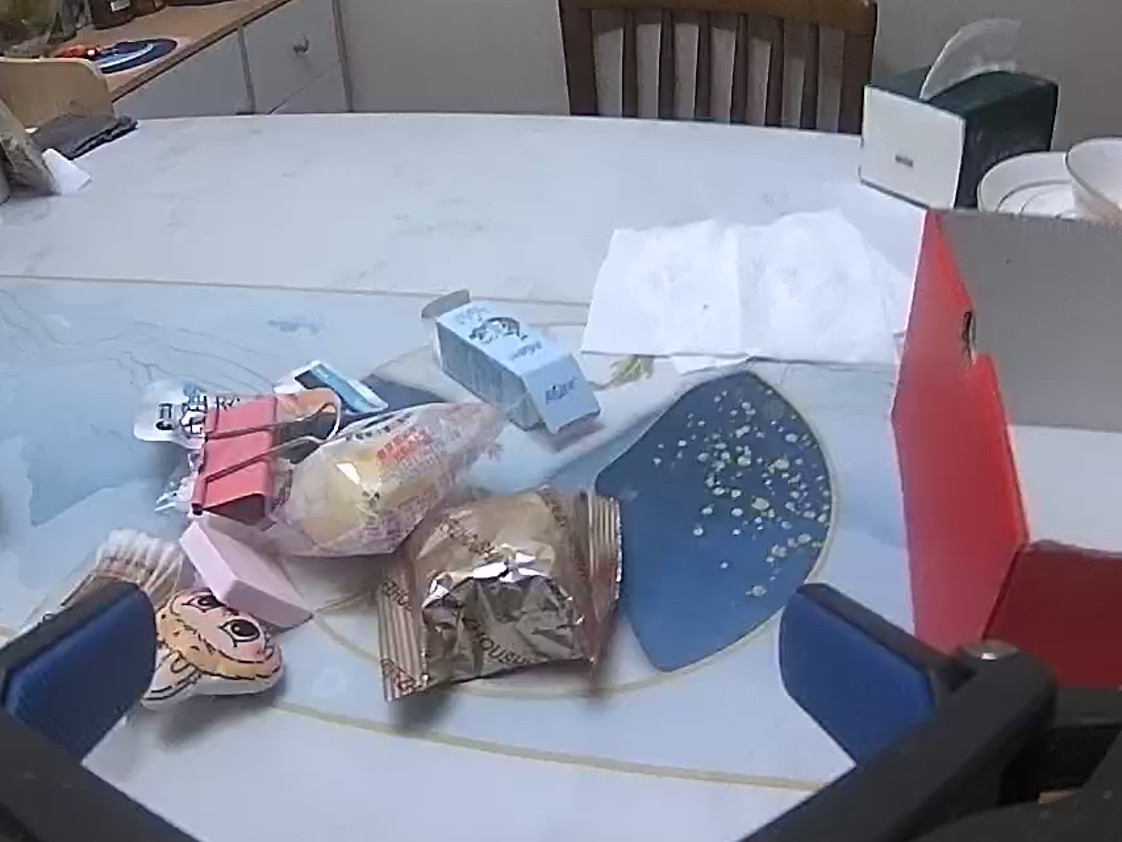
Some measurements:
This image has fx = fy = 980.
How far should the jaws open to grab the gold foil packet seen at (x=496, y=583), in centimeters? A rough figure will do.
6
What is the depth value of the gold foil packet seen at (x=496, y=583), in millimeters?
319
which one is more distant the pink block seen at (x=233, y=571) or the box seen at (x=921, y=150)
box
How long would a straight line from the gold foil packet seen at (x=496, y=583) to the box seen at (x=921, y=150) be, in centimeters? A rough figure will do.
46
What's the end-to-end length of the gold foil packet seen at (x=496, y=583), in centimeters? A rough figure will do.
9
